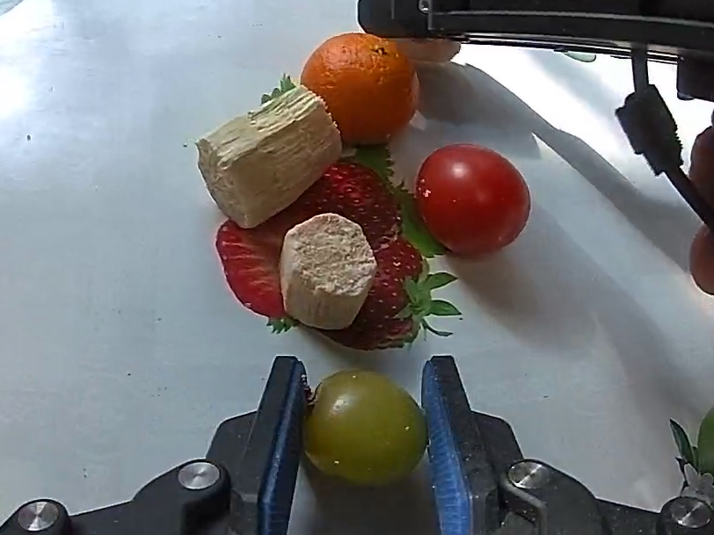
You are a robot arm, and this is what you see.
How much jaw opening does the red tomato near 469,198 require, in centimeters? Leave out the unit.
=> 3.4
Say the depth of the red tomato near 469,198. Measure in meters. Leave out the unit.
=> 0.144
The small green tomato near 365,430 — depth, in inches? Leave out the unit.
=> 4.3
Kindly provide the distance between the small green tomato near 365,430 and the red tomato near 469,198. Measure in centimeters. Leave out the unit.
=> 6.8
